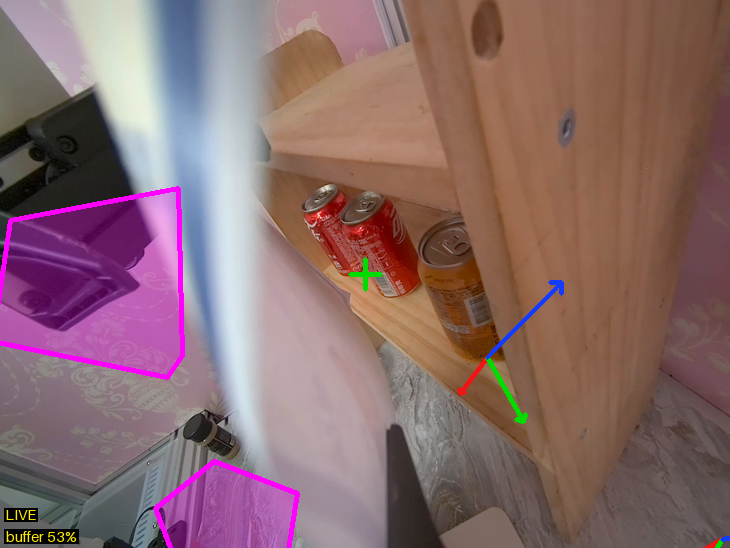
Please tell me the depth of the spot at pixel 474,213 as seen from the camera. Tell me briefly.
The depth of the spot at pixel 474,213 is 4 inches.
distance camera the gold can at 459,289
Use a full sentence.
From the lens, the gold can at 459,289 is about 8 inches away.
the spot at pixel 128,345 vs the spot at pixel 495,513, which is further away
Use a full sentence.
Comparing the spot at pixel 495,513 and the spot at pixel 128,345, the more distant object is the spot at pixel 128,345.
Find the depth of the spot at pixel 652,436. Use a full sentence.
Measured from the camera, the spot at pixel 652,436 is 14 inches away.
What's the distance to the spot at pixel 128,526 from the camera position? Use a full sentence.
Measured from the camera, the spot at pixel 128,526 is 25 inches away.
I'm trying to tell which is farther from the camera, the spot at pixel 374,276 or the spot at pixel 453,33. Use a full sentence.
Given the spot at pixel 374,276 and the spot at pixel 453,33, the farther one from the lens is the spot at pixel 374,276.
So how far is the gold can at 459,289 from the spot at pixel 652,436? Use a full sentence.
The spot at pixel 652,436 lies at a distance from the gold can at 459,289 of about 14 inches.
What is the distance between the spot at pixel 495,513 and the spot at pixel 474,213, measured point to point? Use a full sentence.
distance from the spot at pixel 495,513 to the spot at pixel 474,213 is roughly 16 inches
